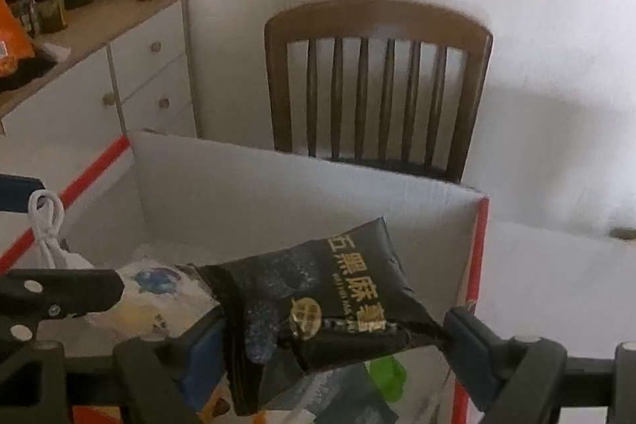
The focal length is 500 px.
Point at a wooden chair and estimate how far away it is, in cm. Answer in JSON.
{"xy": [377, 84], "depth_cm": 104.8}
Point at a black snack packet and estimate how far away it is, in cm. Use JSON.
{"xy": [340, 284], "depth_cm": 13.5}
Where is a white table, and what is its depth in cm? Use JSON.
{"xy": [620, 311], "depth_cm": 37.1}
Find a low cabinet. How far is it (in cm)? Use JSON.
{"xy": [134, 78], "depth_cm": 91.6}
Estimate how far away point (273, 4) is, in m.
1.035
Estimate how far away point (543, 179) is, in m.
1.153
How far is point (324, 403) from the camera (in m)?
0.245
